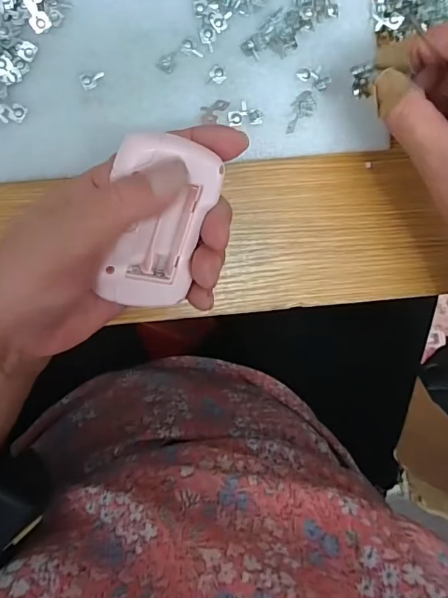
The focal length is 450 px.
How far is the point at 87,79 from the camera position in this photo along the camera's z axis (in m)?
0.232

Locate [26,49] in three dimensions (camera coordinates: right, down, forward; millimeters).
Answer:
(-110, -140, 220)

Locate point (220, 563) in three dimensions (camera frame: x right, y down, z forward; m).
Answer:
(-0.005, 0.116, 0.242)

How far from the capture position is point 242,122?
0.852 feet

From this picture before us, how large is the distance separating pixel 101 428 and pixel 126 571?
119 mm

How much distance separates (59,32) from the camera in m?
0.223

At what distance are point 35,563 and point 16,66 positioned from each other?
260 millimetres

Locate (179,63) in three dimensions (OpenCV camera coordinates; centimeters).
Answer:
(-2.7, -14.0, 24.2)

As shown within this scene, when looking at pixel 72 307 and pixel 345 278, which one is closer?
pixel 72 307

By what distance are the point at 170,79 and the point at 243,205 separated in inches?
3.50

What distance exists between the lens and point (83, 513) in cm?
28.6

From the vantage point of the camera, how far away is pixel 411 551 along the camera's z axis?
256 millimetres

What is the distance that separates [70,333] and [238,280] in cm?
10.9

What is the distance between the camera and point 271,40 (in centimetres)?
25.1

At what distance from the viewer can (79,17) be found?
22.4 cm

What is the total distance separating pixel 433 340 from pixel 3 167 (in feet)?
1.542

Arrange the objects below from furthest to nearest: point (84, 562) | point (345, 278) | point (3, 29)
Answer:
point (345, 278) > point (84, 562) > point (3, 29)

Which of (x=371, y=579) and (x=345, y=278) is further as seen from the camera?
(x=345, y=278)

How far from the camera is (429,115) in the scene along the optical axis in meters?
0.225

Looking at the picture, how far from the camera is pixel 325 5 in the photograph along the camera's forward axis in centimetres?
25.5

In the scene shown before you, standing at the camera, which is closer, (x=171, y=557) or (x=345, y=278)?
(x=171, y=557)

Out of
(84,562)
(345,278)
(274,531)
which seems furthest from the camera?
(345,278)

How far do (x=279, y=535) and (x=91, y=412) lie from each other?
0.534 ft
